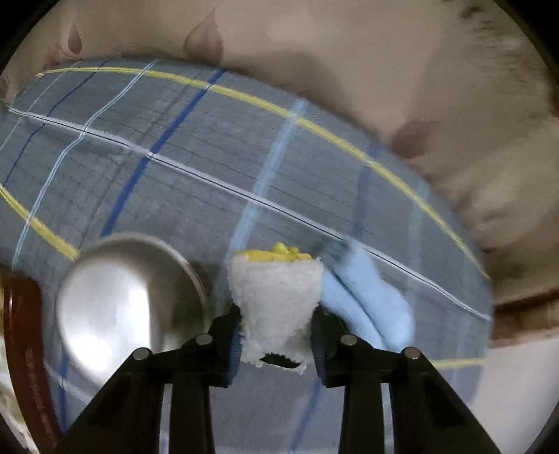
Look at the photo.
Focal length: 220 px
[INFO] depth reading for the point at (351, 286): 15.1 cm
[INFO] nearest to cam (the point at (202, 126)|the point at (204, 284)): the point at (204, 284)
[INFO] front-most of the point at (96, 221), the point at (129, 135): the point at (96, 221)
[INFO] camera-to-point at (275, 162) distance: 20.0 cm
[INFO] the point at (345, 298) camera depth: 15.2 cm
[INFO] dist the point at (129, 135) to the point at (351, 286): 24.4 cm
